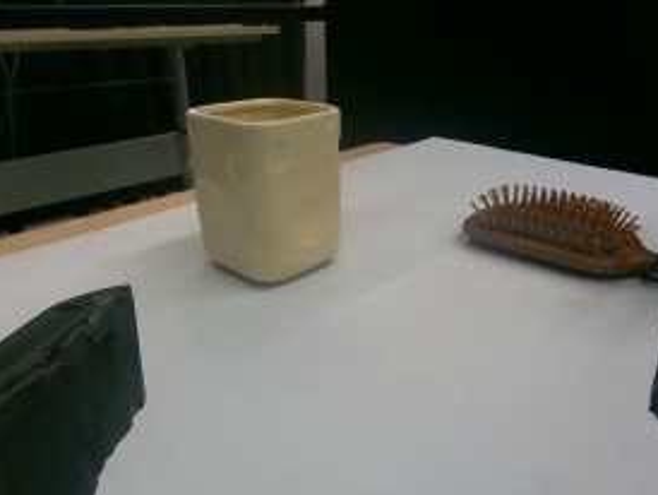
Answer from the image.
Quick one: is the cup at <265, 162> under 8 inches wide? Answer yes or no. yes
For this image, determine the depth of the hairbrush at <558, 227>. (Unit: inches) 14.8 inches.
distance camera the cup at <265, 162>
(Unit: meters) Approximately 0.312 meters.
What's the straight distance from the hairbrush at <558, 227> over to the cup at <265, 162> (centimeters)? That's roughly 21.3 centimeters.
